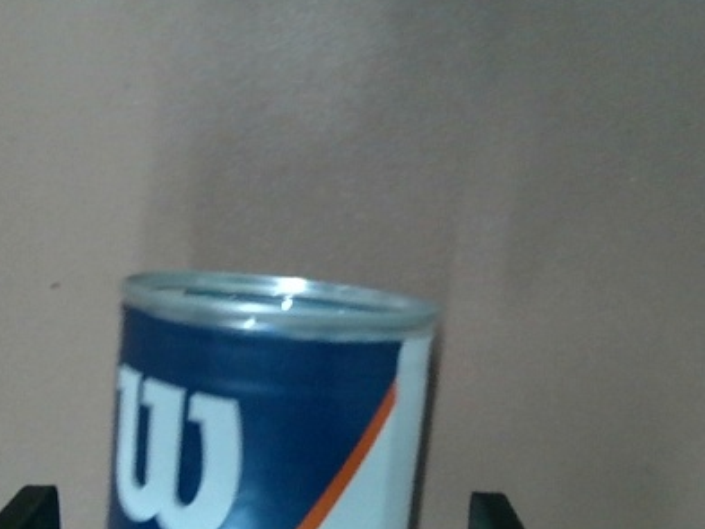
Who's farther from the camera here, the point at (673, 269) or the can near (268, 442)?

I think the point at (673, 269).

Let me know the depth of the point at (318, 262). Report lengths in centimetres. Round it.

The depth is 21 cm.

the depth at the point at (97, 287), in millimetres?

Around 209 mm.

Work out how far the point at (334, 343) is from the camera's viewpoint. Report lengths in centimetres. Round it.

Approximately 14 cm.

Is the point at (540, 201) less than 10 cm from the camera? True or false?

False.

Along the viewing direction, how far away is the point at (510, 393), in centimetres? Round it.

Roughly 21 cm.

